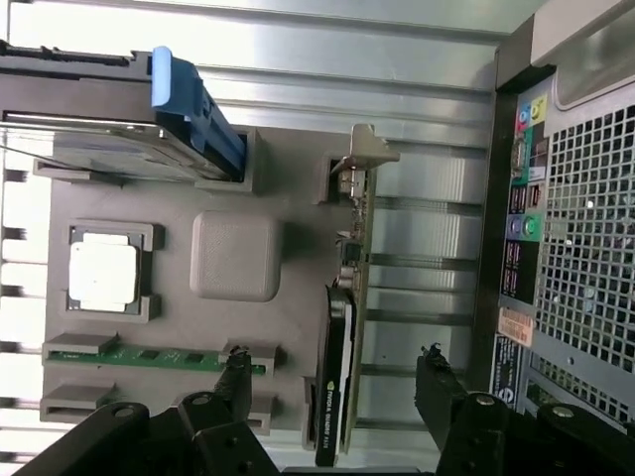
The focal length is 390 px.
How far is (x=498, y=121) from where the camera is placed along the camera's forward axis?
0.253m

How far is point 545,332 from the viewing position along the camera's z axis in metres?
0.211

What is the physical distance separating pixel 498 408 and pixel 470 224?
19.7 cm

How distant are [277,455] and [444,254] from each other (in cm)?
18.8

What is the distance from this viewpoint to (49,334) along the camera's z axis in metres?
0.264

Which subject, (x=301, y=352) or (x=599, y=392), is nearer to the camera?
(x=599, y=392)

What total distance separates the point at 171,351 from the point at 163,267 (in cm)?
5.7

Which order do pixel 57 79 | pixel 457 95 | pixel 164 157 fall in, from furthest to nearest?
1. pixel 457 95
2. pixel 164 157
3. pixel 57 79

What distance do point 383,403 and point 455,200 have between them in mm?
154

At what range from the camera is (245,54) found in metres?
0.267

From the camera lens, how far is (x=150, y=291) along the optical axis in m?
0.264

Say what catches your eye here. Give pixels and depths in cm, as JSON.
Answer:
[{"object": "gpu", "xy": [346, 338], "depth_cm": 19.3}, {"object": "holder", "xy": [299, 203], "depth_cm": 26.6}]

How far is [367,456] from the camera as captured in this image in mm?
282

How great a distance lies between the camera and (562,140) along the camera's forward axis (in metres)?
0.209

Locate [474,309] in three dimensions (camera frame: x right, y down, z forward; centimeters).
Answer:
(10.7, 4.5, 26.3)

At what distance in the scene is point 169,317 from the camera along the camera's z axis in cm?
26.7

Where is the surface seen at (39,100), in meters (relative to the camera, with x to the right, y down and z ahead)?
(-0.080, -0.041, 0.112)

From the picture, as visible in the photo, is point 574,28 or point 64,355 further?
point 64,355
